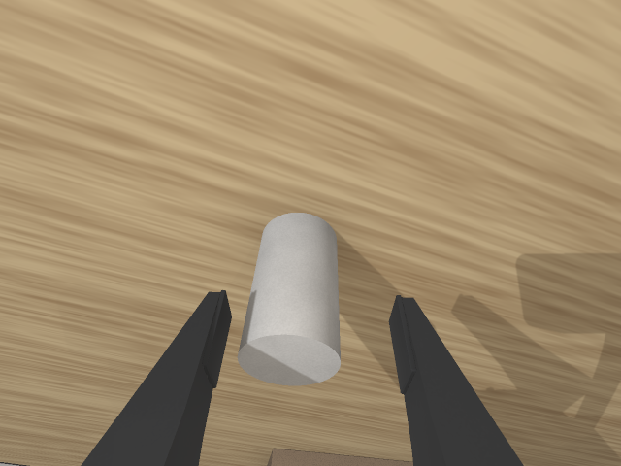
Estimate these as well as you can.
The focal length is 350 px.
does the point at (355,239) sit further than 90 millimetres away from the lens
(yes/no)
Yes.
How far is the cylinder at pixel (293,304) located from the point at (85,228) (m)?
About 0.129 metres.
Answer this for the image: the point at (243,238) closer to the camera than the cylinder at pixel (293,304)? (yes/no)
No.
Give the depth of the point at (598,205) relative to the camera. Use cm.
About 16.5 centimetres.
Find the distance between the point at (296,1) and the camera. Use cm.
About 11.4 centimetres.
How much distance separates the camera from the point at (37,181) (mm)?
About 166 millimetres.
